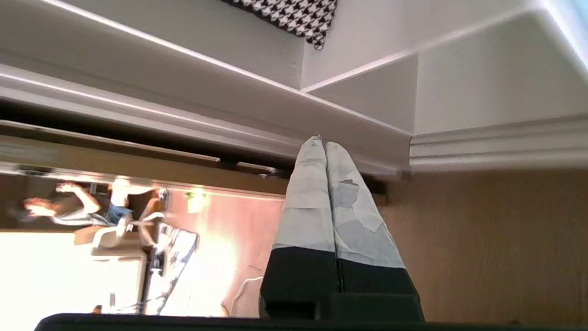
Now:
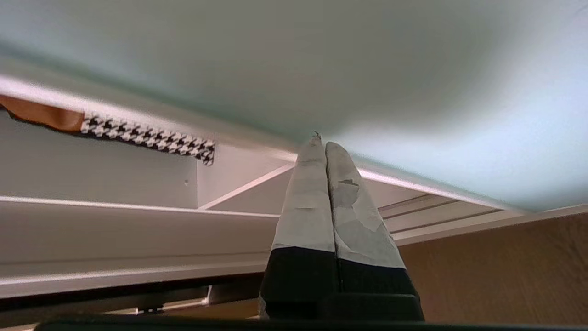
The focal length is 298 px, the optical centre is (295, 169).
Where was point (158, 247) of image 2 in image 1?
[265, 114]
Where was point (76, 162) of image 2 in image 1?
[214, 23]
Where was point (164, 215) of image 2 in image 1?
[271, 89]
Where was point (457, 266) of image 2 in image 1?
[527, 197]
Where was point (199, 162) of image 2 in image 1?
[308, 47]
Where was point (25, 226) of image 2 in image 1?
[177, 70]
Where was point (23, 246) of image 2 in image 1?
[176, 85]
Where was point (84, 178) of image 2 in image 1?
[219, 39]
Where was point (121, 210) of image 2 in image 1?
[241, 76]
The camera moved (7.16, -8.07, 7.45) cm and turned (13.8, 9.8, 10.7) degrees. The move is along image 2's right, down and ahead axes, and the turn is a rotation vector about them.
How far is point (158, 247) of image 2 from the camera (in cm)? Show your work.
Same point in image 1: (265, 114)
Lens distortion: small
Without the rotation = (265, 114) rotated by (-13.8, -9.8, -10.7) degrees = (210, 197)
Parallax in x = 210 - 158 = 52 px
Pixels from centre = 210 - 295 = -85 px
Depth = (focal length * move right - pixels from centre * move ahead) / parallax = (298 * 7.16 - (-85) * 7.45) / 52 = (2133.68 - (-633.25)) / 52 = 2766.93 / 52 = 53.2 cm
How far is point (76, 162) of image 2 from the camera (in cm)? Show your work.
Same point in image 1: (214, 23)
Lens distortion: small
Without the rotation = (214, 23) rotated by (-13.8, -9.8, -10.7) degrees = (146, 119)
Parallax in x = 146 - 76 = 70 px
Pixels from centre = 146 - 295 = -149 px
Depth = (focal length * move right - pixels from centre * move ahead) / parallax = (298 * 7.16 - (-149) * 7.45) / 70 = (2133.68 - (-1110.05)) / 70 = 3243.73 / 70 = 46.3 cm
